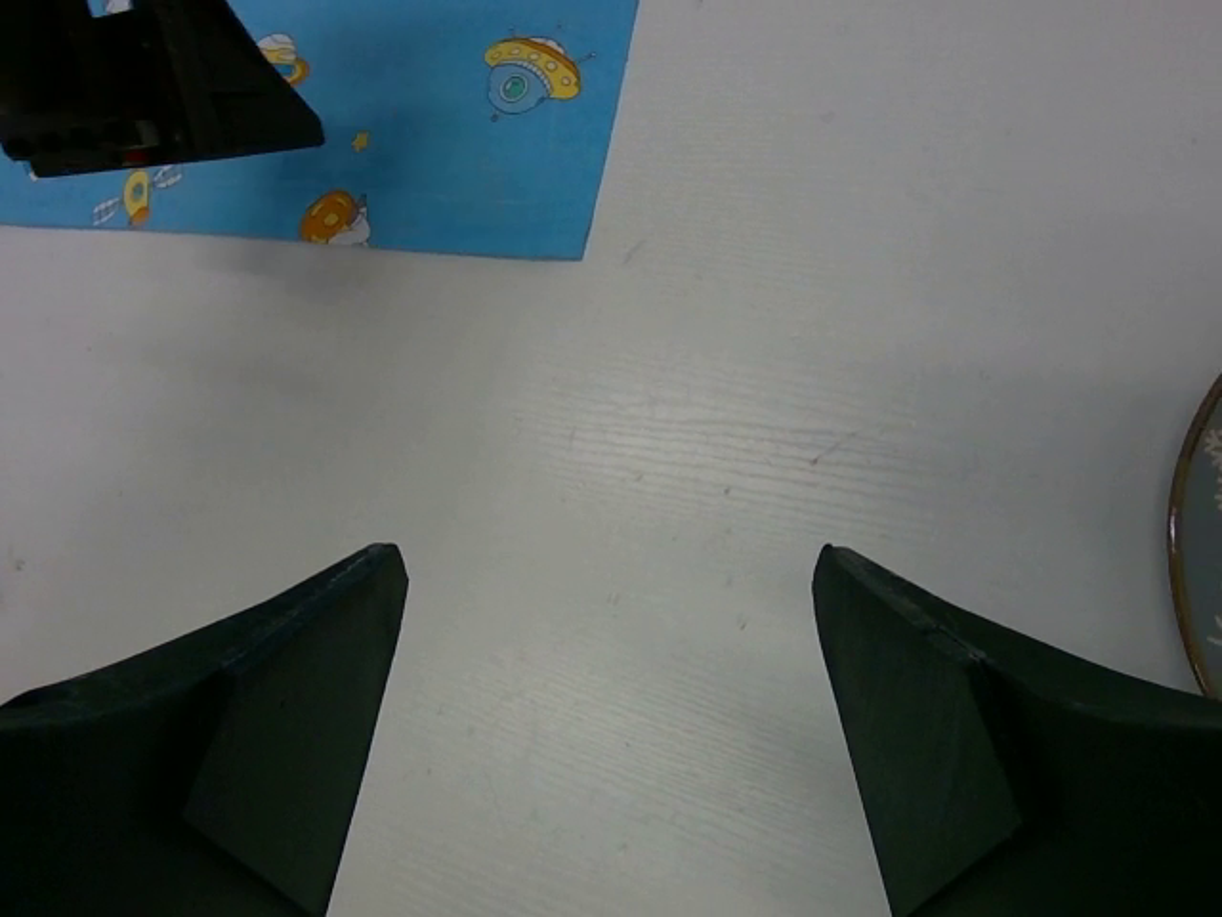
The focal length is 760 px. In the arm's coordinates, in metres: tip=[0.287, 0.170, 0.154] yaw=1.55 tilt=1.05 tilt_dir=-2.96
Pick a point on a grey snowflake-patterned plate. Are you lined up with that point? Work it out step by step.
Grey snowflake-patterned plate: pixel (1194, 526)
Where the gripper would land if it went straight down: (741, 568)
Gap right in the picture ≈ 0.145 m
Gap up in the picture ≈ 0.012 m
Picture right, in the arm's axes = (cos(yaw), sin(yaw)) = (cos(1.55), sin(1.55)) = (0.021, 1.000)
Picture up, in the arm's axes = (-sin(yaw), cos(yaw)) = (-1.000, 0.021)
Move = gap right × picture right + gap up × picture up = 0.145 × (0.021, 1.000) + 0.012 × (-1.000, 0.021) = (-0.009, 0.145) m
Goal = tip + move = (0.287, 0.170) + (-0.009, 0.145) = (0.278, 0.315) m
Distance to move = √((-0.009)² + 0.145²) = 0.145 m
Lined up (within 0.02 m)? 0.145 ≥ 0.02, so no
